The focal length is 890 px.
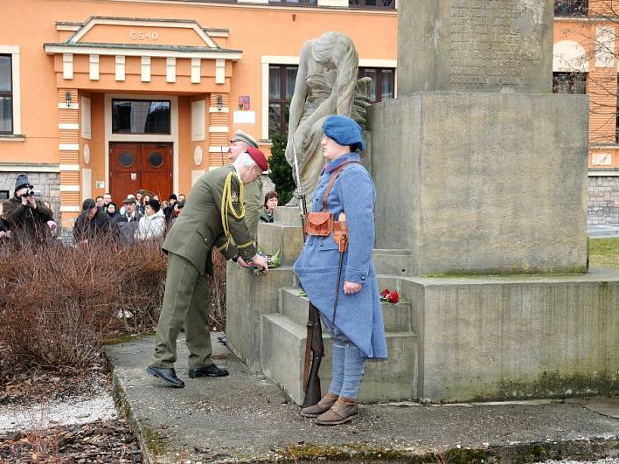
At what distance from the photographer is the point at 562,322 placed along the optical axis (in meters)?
6.01

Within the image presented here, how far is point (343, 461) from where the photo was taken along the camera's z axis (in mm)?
4734

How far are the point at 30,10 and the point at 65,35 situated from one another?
3.70ft

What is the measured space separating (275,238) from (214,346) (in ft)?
5.33

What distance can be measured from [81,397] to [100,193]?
65.4ft

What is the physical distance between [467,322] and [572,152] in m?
1.55

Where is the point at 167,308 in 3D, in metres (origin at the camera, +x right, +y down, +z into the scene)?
(-1.02, 0.55, 6.38)

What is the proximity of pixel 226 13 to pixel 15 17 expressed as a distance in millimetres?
5810

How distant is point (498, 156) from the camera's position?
20.6 feet

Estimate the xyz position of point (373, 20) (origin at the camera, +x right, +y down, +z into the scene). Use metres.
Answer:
(1.90, -6.27, 26.37)

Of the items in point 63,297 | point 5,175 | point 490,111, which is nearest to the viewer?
point 490,111

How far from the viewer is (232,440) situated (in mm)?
4947

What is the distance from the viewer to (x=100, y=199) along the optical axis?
15.0m

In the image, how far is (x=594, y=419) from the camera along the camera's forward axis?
5448 millimetres

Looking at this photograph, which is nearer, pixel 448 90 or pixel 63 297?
pixel 448 90

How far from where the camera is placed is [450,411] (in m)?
5.63

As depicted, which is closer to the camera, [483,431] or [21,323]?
[483,431]

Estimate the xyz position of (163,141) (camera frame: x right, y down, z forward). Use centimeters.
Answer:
(-438, -271, 2669)

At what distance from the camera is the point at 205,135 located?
1014 inches

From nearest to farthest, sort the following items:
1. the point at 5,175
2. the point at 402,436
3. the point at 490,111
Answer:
the point at 402,436 < the point at 490,111 < the point at 5,175

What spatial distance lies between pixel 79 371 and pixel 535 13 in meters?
4.66

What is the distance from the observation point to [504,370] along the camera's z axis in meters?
5.92
